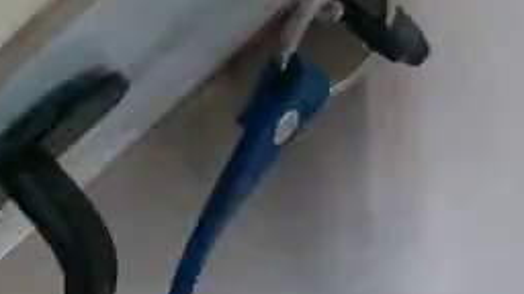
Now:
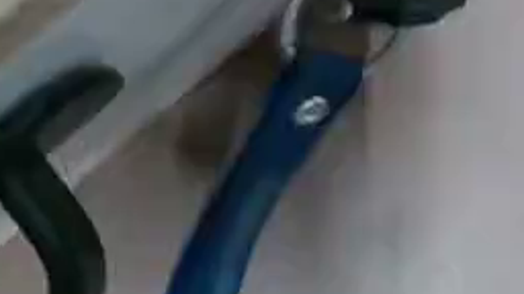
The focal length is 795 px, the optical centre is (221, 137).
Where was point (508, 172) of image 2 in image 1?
[502, 163]
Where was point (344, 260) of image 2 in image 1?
[346, 254]
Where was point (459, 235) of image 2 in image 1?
[456, 226]
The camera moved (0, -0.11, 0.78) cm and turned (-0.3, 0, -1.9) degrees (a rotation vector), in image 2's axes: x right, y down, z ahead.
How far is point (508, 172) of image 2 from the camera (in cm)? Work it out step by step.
Match in image 1: (502, 163)
Lens distortion: small
Without the rotation = (502, 163) rotated by (0.3, 0, 1.9) degrees = (501, 168)
Parallax in x = 501 - 508 = -7 px, too small to triangulate
Estimated depth ≈ 27.6 cm
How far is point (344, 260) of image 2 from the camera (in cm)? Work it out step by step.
Match in image 1: (346, 254)
Lens distortion: small
Without the rotation = (346, 254) rotated by (0.3, 0, 1.9) degrees = (342, 254)
Parallax in y = 254 - 260 = -6 px, too small to triangulate
Estimated depth ≈ 28.5 cm
